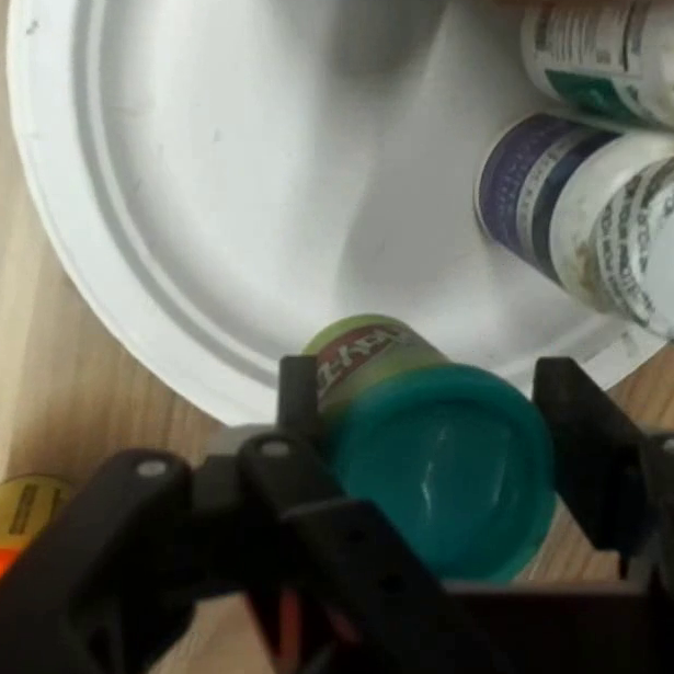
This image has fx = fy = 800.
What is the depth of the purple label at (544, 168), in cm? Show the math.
True size ≈ 3.7 cm
Endpoints: (511, 250), (565, 119)
Size in pixels = √((565 - 511)² + (250 - 119)²) = 142 px
Distance = focal length · true size / size in pixels = 800 · 3.7 / 142 = 20.8 cm
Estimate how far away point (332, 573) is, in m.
0.089
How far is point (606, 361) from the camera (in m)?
0.248
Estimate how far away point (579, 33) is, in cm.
19.0
